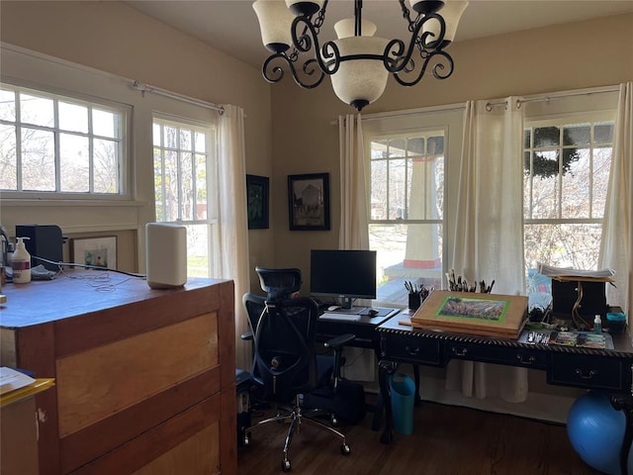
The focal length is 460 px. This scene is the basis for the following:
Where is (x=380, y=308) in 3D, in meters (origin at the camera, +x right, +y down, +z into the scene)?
(0.50, 0.55, 3.63)

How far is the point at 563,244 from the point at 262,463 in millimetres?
2470

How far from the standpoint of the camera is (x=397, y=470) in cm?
267

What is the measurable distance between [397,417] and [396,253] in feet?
4.16

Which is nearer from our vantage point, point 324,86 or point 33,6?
point 33,6

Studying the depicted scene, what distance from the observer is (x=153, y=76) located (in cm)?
300

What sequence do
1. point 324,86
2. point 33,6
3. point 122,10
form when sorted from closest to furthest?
point 33,6
point 122,10
point 324,86

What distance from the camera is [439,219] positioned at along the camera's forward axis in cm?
361

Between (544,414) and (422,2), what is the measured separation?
2933mm

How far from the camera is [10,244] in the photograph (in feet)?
5.64

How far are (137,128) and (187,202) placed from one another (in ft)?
2.19

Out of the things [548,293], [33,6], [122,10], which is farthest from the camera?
[548,293]

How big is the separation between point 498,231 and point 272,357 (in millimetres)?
1810

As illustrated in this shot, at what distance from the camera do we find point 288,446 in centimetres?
279

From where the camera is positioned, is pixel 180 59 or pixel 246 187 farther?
pixel 246 187

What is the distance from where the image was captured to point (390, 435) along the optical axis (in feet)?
9.80

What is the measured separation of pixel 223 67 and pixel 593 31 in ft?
8.56

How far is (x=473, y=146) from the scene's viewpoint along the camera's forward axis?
3330 mm

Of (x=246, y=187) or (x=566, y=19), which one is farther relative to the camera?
(x=246, y=187)

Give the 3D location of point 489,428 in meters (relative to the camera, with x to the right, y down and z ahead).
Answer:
(1.17, 1.30, 3.15)

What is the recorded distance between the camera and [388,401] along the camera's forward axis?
9.77 ft

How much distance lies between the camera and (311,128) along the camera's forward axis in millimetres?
4020

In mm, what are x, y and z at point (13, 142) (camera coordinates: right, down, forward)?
(-1481, -466, 2268)
